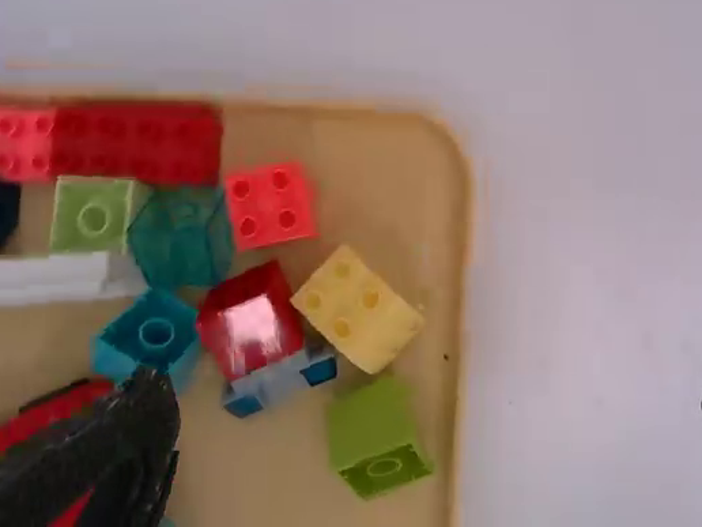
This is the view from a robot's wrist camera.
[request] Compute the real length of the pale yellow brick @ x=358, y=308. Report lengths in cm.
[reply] Roughly 5.0 cm at its longest.
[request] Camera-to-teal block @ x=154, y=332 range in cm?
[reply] Somewhere near 21.3 cm.
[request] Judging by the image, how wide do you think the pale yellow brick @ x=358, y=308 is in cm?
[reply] Roughly 3.3 cm.
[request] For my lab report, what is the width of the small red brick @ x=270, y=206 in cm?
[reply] The small red brick @ x=270, y=206: about 3.5 cm.
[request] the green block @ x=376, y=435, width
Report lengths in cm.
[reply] The green block @ x=376, y=435: about 3.5 cm.
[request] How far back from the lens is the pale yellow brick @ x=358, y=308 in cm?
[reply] I'd say 21.5 cm.
